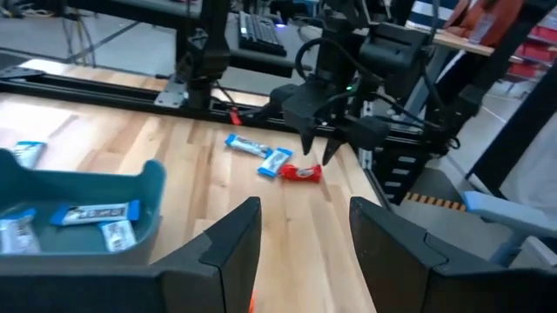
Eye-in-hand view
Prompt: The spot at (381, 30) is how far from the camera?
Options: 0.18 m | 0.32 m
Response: 0.32 m

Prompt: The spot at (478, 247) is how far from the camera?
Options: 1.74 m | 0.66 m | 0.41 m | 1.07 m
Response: 1.74 m

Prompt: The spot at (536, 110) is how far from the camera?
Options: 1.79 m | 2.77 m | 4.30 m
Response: 1.79 m

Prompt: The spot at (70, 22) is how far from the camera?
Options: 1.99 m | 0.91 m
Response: 0.91 m

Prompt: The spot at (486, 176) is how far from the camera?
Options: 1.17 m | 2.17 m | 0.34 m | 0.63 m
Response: 2.17 m

